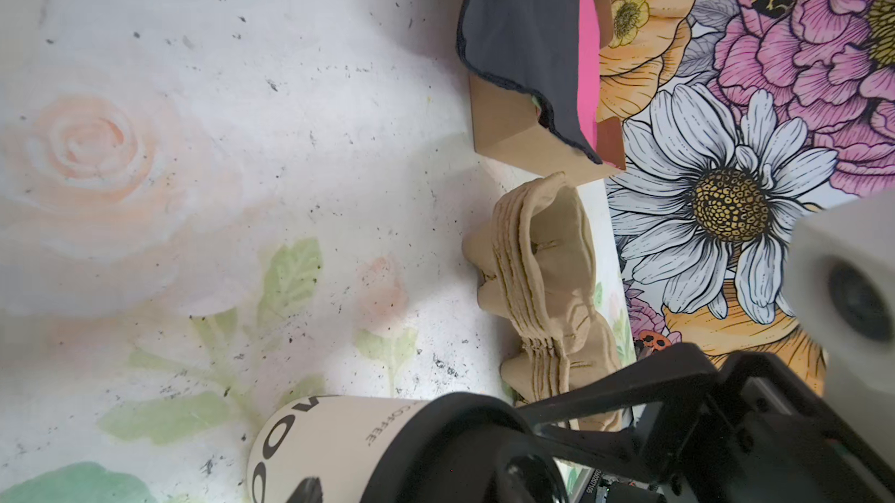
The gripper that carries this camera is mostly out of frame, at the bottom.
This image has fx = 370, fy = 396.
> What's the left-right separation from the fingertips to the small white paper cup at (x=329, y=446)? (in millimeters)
29 left
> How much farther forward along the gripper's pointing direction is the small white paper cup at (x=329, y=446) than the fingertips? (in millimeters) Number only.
29
